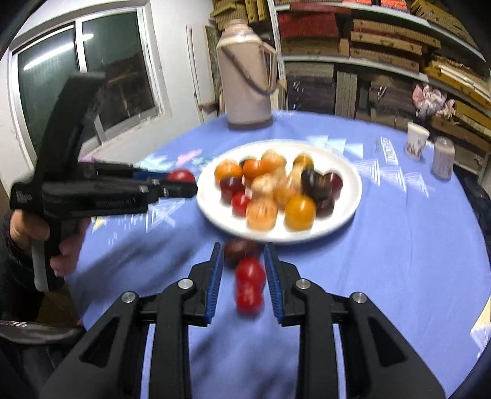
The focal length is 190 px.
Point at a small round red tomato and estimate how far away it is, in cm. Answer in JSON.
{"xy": [241, 200], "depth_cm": 25.2}
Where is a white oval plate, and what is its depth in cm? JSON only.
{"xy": [284, 149], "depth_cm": 37.5}
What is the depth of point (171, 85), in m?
1.244
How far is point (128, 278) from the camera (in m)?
0.205
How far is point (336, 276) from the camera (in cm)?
17.8
